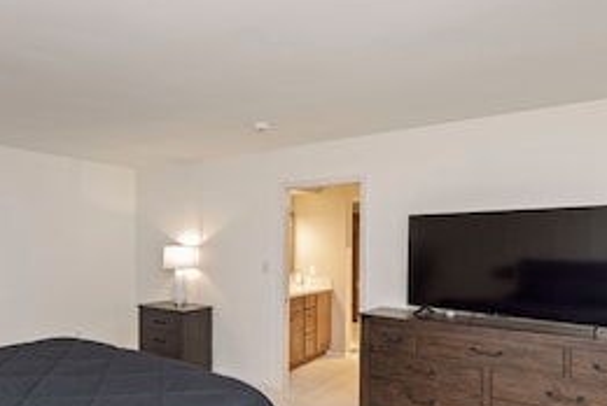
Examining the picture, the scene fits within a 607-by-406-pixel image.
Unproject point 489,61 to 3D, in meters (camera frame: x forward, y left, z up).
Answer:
(2.69, -0.80, 0.63)

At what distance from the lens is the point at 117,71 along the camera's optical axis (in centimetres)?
247

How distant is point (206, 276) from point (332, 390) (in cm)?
160

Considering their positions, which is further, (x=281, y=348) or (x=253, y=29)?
(x=281, y=348)

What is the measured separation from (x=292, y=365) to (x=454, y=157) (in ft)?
8.75

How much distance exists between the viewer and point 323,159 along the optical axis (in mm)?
4348

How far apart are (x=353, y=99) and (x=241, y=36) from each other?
1114 millimetres

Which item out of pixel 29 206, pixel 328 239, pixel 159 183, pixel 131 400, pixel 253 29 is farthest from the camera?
pixel 328 239

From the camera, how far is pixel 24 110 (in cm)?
303

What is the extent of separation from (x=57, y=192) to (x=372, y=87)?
316 centimetres

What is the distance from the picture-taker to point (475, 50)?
8.28 ft

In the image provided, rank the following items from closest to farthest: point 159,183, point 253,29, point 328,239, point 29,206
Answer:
point 253,29
point 29,206
point 159,183
point 328,239

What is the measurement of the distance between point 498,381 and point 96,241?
12.4 feet

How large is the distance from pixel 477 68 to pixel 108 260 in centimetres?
387

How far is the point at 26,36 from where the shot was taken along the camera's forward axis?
6.58 ft

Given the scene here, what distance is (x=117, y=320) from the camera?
5098 mm

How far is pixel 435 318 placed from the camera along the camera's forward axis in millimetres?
3371

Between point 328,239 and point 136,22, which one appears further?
point 328,239

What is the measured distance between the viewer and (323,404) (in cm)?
417

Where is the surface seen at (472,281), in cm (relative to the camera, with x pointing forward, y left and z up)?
(344, -99, -52)

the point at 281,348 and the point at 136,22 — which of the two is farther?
the point at 281,348

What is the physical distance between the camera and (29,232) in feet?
13.9

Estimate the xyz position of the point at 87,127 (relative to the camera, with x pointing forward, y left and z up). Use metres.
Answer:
(3.49, 1.58, 0.53)
